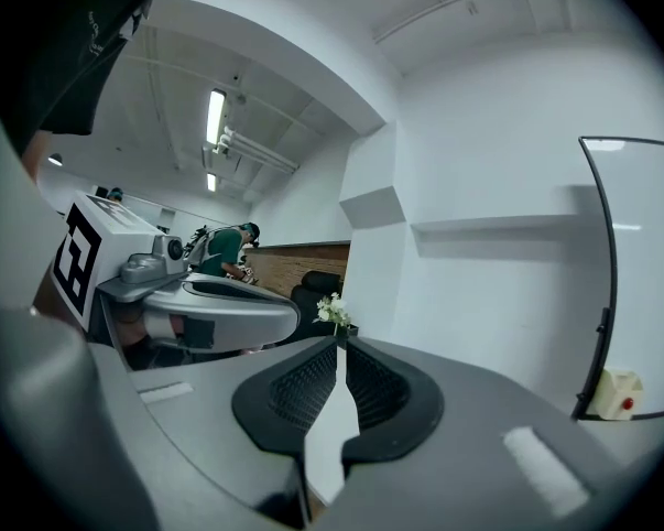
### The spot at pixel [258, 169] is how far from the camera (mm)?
Estimated at 3260 millimeters.

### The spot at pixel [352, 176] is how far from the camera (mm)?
Estimated at 974 millimeters.

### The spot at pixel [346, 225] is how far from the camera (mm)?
Estimated at 1283 millimeters.

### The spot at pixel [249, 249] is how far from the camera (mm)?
Estimated at 4505 millimeters.

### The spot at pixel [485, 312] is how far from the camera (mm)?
Estimated at 582 millimeters.

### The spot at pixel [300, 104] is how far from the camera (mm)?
Estimated at 1579 millimeters.

